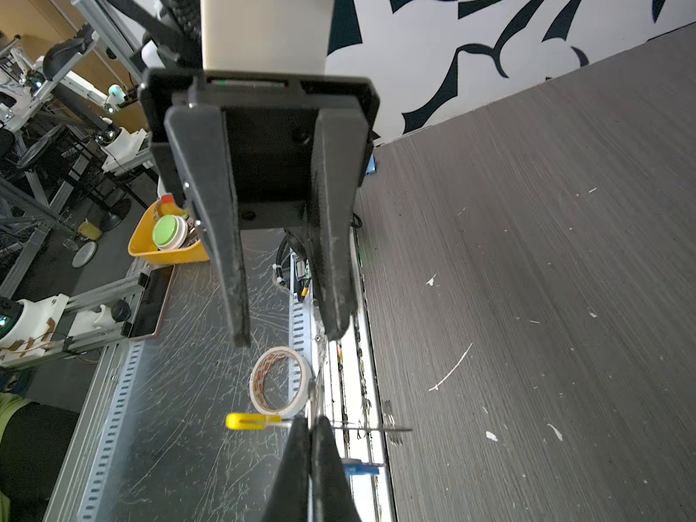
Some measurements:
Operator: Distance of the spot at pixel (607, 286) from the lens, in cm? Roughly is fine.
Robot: 39 cm
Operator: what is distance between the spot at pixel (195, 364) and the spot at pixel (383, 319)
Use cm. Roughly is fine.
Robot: 34 cm
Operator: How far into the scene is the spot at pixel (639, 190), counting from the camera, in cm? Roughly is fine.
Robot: 44 cm
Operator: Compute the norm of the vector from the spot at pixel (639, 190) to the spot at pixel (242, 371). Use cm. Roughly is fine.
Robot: 61 cm
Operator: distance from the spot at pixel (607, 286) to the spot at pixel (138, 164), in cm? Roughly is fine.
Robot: 130 cm
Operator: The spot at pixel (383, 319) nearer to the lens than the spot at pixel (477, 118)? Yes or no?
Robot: Yes
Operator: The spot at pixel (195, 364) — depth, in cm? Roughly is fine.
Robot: 49 cm
